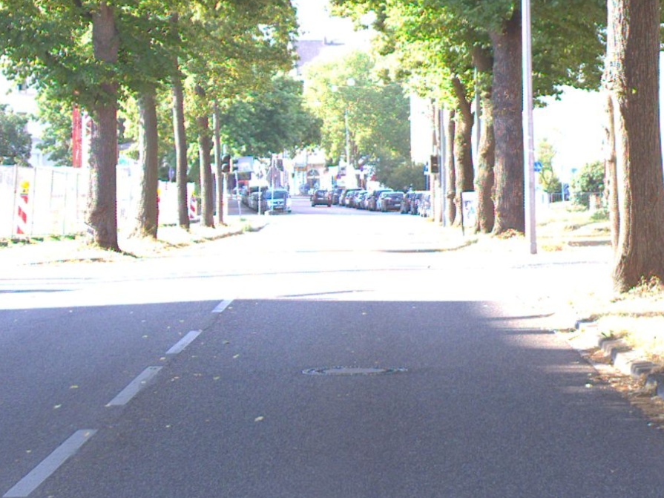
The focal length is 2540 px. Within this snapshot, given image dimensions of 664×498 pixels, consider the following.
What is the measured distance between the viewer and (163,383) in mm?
18019

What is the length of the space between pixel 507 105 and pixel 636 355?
39991 millimetres

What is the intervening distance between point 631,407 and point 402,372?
9.99 feet

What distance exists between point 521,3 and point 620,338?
92.6ft

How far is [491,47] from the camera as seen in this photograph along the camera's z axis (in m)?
58.8

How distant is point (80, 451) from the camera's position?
546 inches

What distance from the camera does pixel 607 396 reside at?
16.7 metres

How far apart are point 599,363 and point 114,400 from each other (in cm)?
423

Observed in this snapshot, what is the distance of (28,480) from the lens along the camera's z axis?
41.7 feet

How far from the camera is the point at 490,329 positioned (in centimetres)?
2322

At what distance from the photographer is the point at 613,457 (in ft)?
43.4

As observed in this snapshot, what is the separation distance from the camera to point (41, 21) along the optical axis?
2069 inches

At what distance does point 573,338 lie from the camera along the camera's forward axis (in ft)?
72.1

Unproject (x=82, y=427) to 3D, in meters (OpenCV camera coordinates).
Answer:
(-1.48, 1.05, 15.14)

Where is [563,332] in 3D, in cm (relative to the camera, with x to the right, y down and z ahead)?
(206, 74, 2252)

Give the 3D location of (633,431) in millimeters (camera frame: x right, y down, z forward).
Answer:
(1713, 1031, 14431)
